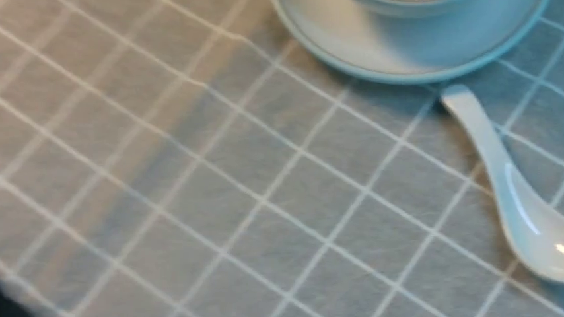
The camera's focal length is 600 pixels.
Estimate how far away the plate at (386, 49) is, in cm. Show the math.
True size ≈ 13.4 cm
Opposite edges: (298, 39), (520, 39)
Apparent size = 520 - 298 = 222 px
Distance = focal length · true size / apparent size = 600 · 13.4 / 222 = 36.2 cm
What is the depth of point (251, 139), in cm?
37.1
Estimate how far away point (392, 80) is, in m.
0.358
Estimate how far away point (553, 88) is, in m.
0.373
